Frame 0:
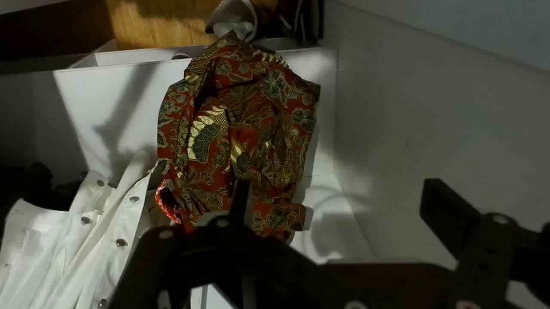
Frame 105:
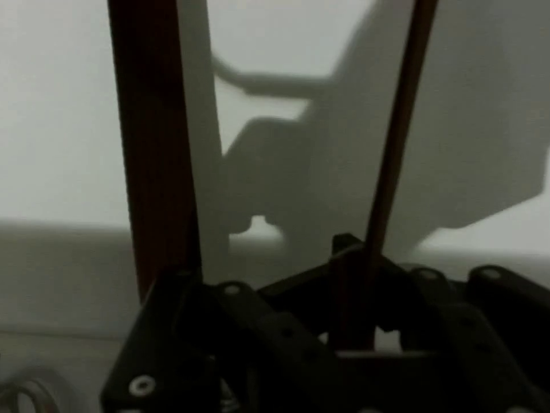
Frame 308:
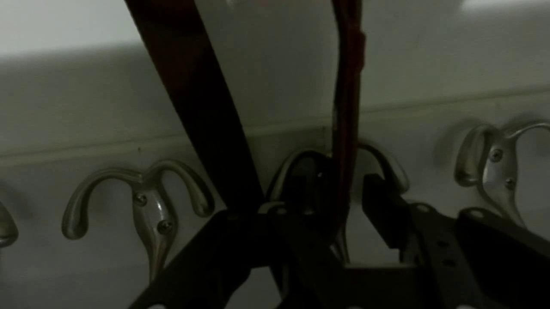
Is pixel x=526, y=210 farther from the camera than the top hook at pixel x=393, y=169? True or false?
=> true
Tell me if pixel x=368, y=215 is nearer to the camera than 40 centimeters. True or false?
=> true
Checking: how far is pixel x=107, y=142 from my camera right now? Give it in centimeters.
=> about 17.5 centimeters
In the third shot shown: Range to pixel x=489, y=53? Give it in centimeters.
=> about 18.1 centimeters
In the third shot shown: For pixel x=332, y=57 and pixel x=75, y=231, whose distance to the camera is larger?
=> pixel x=332, y=57
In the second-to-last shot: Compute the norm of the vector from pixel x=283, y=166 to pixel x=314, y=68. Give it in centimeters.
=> about 4.6 centimeters
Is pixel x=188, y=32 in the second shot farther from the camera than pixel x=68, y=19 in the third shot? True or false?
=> true
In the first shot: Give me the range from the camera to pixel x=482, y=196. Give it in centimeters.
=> about 37.0 centimeters
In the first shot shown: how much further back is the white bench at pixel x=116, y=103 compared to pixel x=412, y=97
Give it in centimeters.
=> about 31.3 centimeters
